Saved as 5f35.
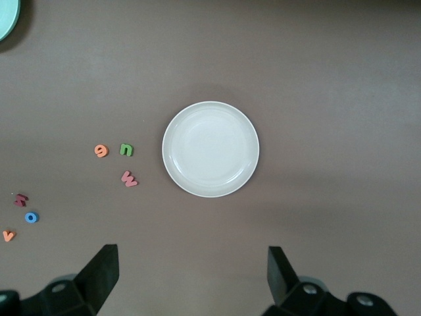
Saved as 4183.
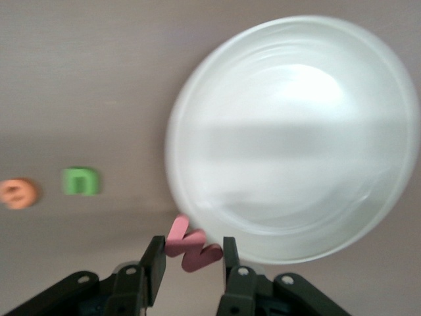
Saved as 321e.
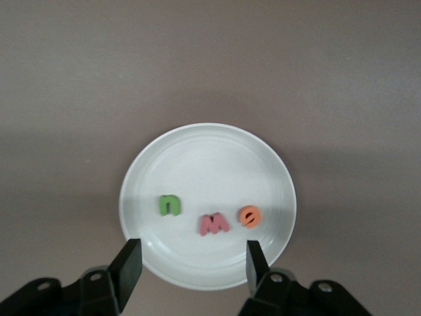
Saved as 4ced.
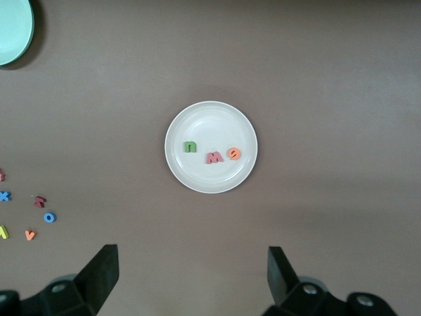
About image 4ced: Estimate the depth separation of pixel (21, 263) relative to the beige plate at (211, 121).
Around 94 millimetres

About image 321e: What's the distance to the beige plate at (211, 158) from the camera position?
Around 295 millimetres

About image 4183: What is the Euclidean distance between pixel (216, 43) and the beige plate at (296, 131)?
Around 98 millimetres

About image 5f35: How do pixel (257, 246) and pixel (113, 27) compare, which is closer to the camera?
Pixel (113, 27)

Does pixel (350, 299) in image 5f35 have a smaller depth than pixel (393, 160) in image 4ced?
Yes

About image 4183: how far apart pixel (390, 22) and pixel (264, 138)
Around 139 millimetres

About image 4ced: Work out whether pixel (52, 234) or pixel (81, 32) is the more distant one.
Pixel (52, 234)

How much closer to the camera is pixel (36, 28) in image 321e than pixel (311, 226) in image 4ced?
305 millimetres

